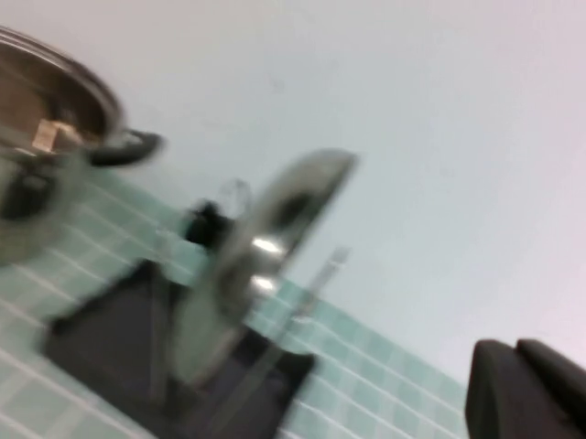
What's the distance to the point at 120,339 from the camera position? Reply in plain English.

Close to 46 centimeters.

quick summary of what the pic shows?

A blurry, tilted view of a metal pot at the left and a round metallic lid-like object standing upright over a black base on a light tiled surface, with a plain pale wall behind and a dark gripper tip at the lower right.

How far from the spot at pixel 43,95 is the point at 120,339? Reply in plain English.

About 27 centimeters apart.

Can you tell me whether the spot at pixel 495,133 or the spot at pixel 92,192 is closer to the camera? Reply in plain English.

The spot at pixel 495,133 is in front.

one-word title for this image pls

Cookware

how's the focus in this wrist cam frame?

Blurry throughout

